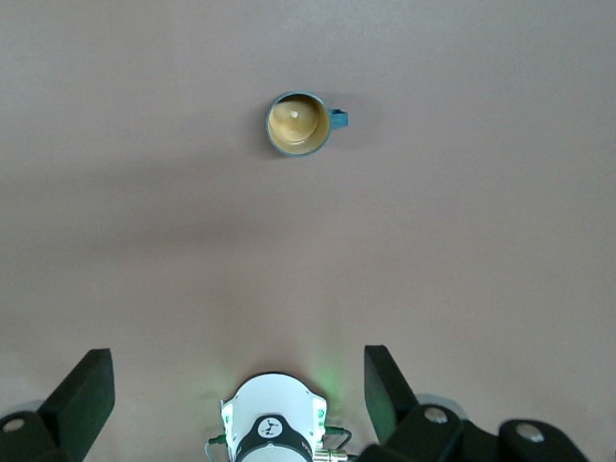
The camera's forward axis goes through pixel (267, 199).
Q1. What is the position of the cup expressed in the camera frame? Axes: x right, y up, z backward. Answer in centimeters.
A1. 5.1, 11.1, -62.0

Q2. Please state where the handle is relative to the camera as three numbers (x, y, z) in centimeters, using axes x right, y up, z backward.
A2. 9.9, 11.3, -59.1

